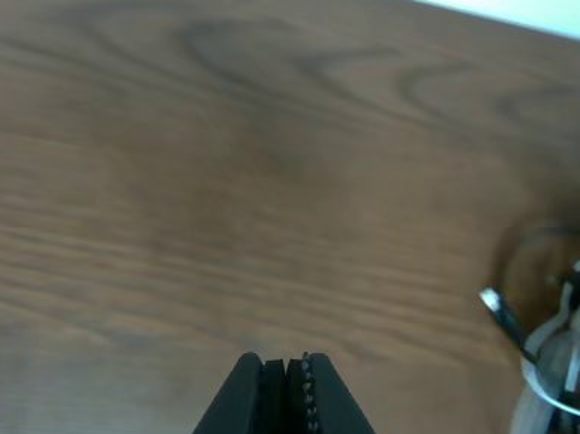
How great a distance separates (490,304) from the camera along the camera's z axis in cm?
41.3

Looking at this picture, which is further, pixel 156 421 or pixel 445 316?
pixel 445 316

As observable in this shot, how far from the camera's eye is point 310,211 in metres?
0.395

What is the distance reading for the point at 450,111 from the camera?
18.06 inches

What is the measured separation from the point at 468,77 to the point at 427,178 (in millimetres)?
125

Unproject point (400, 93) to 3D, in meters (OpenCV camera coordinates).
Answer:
(0.103, -0.115, 0.451)

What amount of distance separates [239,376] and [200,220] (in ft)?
0.965

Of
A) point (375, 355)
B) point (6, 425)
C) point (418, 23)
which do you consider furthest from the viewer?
point (418, 23)

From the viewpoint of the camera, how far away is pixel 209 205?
374 mm

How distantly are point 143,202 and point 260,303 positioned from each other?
0.377 ft

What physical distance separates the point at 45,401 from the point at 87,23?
0.289 metres

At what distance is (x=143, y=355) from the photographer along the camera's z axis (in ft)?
1.094

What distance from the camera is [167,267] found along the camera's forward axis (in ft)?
1.161

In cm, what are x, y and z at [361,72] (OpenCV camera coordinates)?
(6.6, -13.3, 44.6)

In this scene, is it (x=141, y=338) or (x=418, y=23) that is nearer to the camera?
(x=141, y=338)

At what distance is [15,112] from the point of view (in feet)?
1.171

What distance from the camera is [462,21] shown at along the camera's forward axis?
496mm

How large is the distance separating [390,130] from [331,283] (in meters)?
0.151

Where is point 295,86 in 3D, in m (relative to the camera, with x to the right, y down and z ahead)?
(0.005, -0.115, 0.424)

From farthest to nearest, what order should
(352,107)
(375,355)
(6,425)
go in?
(352,107) > (375,355) > (6,425)

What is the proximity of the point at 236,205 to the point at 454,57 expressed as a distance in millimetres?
272

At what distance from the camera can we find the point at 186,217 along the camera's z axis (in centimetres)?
36.7

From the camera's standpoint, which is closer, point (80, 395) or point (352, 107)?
point (80, 395)
